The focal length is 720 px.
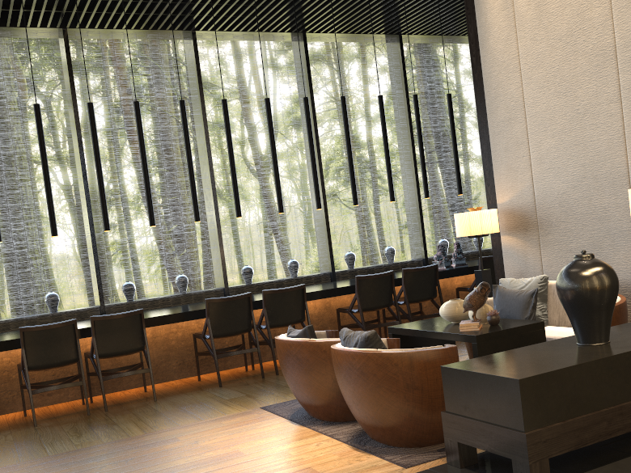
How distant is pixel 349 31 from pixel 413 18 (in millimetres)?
870

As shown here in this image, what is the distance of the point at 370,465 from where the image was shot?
380 centimetres

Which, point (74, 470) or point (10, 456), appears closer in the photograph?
point (74, 470)

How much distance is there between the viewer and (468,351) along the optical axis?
5.82 metres

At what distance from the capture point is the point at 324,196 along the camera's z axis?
9.46 meters

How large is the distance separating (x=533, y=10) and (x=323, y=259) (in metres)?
4.48

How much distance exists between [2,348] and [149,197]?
2.01 m

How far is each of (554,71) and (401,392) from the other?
3.18 m

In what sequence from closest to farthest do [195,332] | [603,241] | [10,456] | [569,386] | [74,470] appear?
[569,386], [74,470], [10,456], [603,241], [195,332]

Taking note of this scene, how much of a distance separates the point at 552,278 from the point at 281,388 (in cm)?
248

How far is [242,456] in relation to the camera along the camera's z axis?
14.0 feet

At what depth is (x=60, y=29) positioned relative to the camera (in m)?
8.12

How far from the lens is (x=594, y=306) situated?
143 inches

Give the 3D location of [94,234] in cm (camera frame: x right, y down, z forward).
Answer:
(-251, -2, 812)

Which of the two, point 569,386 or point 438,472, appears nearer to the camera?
point 569,386

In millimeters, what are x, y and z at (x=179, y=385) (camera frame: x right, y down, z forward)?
(-1320, 1450, 6907)

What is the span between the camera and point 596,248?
218 inches

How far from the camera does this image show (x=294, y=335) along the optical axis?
15.9 feet

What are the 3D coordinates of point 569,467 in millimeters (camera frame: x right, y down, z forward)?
(1221, 1110, 3390)

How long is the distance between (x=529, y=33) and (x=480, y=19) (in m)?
0.63

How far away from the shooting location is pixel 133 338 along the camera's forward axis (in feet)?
20.8

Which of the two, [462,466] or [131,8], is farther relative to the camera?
[131,8]

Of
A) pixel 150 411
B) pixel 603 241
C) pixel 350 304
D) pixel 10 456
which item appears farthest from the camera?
pixel 350 304
